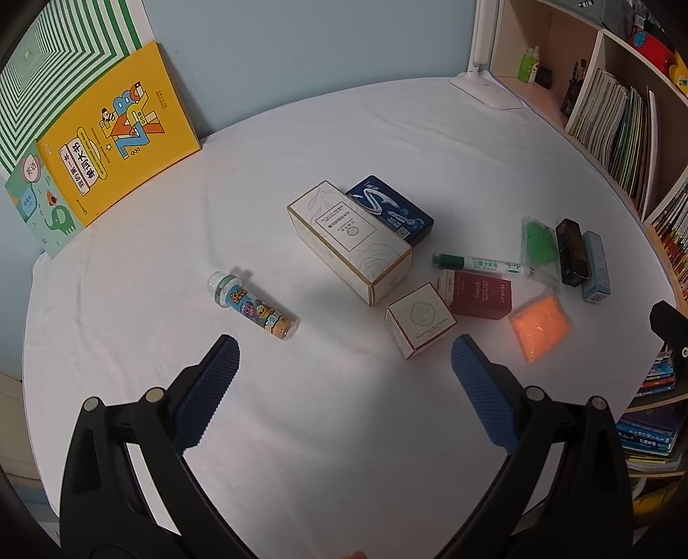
Query: Quick one: depth of the spot at 227,166?
a: 0.369 m
b: 0.088 m
c: 0.043 m
d: 0.180 m
Result: a
Query: I'd like to know the distance between the spot at 162,96 and the spot at 530,419.
a: 0.123 m
b: 0.058 m
c: 0.259 m
d: 0.545 m
Result: d
Query: I'd like to know the distance between the spot at 555,397 and the spot at 348,188.
a: 0.334 m
b: 0.588 m
c: 0.189 m
d: 0.108 m
Result: a
